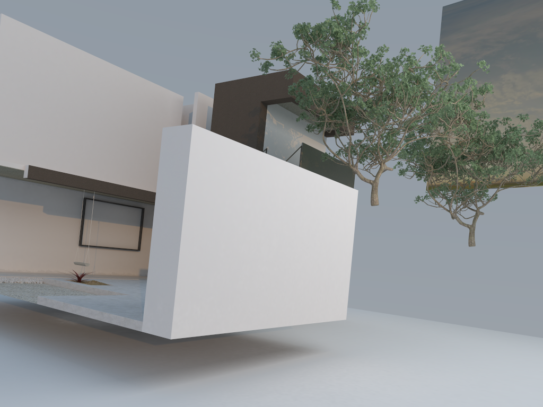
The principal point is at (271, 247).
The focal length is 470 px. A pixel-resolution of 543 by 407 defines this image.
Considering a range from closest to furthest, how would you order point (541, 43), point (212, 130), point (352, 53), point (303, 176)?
1. point (303, 176)
2. point (352, 53)
3. point (212, 130)
4. point (541, 43)

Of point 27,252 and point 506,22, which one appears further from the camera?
point 506,22

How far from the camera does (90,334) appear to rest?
8139 mm

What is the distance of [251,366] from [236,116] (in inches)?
322

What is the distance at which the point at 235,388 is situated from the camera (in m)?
5.71

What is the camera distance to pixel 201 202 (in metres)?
5.31

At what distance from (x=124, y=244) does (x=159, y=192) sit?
8.73 metres

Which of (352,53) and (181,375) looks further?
(352,53)

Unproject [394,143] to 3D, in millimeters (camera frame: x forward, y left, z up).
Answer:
(10908, -2872, 2433)

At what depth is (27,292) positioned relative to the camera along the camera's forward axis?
7937 mm

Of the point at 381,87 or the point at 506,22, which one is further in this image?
the point at 506,22

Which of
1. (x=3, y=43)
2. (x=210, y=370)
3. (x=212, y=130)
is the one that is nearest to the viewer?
(x=210, y=370)

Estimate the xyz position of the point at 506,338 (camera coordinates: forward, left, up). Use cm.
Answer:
(1323, -664, -256)

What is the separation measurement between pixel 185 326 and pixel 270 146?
8.67 meters

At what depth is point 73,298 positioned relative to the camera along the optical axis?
688cm

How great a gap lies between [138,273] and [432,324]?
9.34 metres

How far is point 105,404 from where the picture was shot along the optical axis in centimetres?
469

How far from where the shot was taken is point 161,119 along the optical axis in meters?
14.4

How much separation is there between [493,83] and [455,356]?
1558 cm

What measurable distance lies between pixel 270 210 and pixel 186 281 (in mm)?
1742

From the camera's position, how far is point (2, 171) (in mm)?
9887

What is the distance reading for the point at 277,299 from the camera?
665 centimetres

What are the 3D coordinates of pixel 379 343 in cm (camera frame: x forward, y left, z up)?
(1013, -234, -208)
